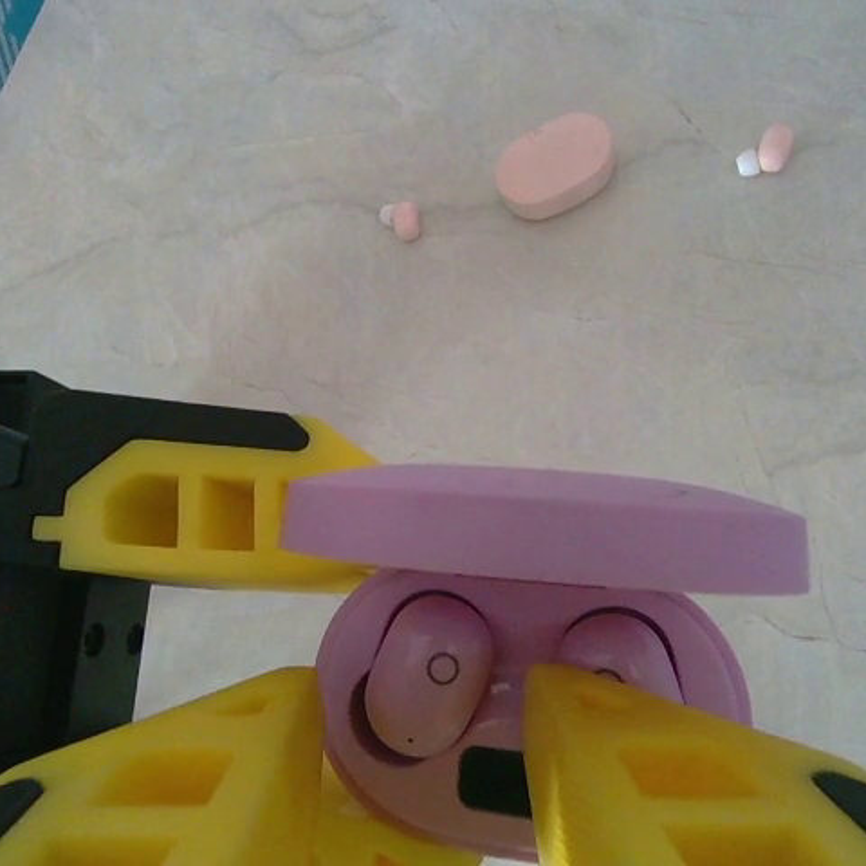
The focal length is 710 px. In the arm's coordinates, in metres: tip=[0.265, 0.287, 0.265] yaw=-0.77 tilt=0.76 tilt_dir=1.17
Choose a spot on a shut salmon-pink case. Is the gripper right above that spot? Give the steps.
Shut salmon-pink case: at (558, 163)
Spot straight below the gripper: (421, 702)
Gap right in the image ~ -0.001 m
Gap up in the image ~ 0.226 m
Image right, in the arm's axes = (cos(yaw), sin(yaw)) = (cos(-0.77), sin(-0.77)) = (0.718, -0.696)
Image up, in the arm's axes = (-sin(yaw), cos(yaw)) = (0.696, 0.718)
Move = gap right * image right + gap up * image up = -0.001 * (0.718, -0.696) + 0.226 * (0.696, 0.718) = (0.157, 0.163) m
Target = tip + move = (0.265, 0.287) + (0.157, 0.163) = (0.422, 0.450) m
Distance to move = sqrt(0.157**2 + 0.163**2) = 0.226 m
Lined up (within 0.02 m)? 0.226 >= 0.02, so no
